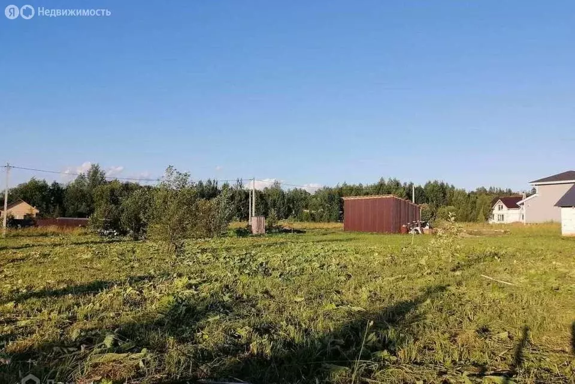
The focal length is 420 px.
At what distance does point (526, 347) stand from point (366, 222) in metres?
34.0

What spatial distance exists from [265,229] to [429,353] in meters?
30.7

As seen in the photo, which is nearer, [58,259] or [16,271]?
[16,271]

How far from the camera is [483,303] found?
6.91m

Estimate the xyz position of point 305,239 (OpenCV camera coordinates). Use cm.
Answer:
(104, 277, 2505)

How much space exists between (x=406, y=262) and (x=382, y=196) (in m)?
26.0

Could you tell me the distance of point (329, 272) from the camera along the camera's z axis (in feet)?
33.2

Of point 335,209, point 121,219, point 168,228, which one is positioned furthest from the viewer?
point 335,209

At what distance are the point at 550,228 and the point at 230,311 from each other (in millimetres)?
37019

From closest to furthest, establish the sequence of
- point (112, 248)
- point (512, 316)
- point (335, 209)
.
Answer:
point (512, 316)
point (112, 248)
point (335, 209)

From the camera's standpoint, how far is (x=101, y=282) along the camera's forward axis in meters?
8.61

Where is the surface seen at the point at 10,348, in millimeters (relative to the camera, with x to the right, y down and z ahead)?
(-2906, 1643, 4457)

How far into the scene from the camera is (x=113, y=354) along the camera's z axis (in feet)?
13.8

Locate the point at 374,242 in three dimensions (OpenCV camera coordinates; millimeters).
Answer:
(4427, 2589, 21734)

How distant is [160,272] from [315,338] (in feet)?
20.5

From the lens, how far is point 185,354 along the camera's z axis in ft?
14.1

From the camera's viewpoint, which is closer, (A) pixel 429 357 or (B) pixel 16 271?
(A) pixel 429 357

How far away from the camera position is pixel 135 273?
10.0 meters

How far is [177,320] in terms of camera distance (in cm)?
571

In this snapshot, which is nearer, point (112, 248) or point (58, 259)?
point (58, 259)

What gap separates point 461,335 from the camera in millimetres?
5121

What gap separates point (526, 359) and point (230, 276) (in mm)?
6098

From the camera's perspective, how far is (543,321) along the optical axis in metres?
5.78
